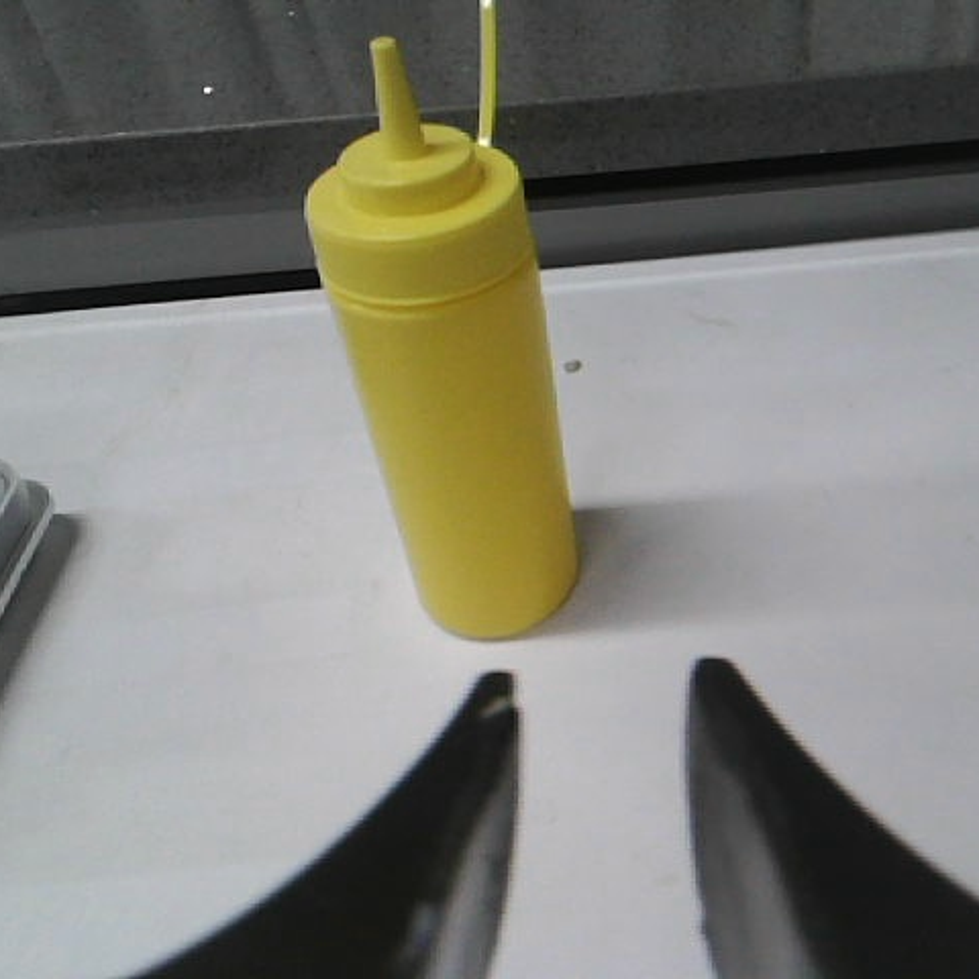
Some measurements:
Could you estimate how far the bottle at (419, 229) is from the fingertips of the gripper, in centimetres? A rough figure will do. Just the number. 18
